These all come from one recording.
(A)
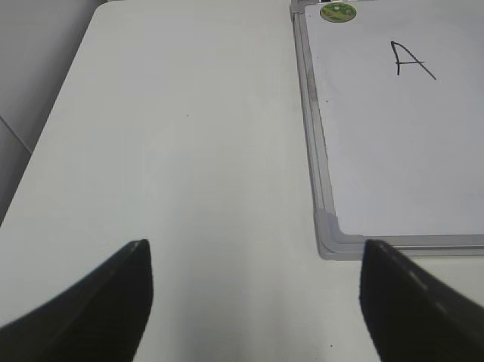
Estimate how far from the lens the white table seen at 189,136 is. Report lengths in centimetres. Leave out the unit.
46.4
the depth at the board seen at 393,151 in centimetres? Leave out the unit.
42.3
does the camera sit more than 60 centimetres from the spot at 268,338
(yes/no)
no
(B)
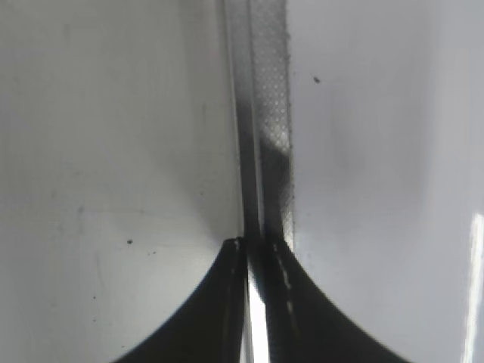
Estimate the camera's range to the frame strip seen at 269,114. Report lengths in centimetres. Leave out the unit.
10.3
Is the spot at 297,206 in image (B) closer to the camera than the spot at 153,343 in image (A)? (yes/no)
yes
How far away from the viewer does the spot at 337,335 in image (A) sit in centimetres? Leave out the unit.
32.1
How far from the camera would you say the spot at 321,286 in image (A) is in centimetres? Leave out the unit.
34.5
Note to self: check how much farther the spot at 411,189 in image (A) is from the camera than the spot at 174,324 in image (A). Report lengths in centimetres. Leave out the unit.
5.8
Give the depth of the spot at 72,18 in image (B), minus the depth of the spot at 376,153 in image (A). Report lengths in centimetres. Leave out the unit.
-32.1
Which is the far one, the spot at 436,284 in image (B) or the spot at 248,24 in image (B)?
spot at 436,284 in image (B)
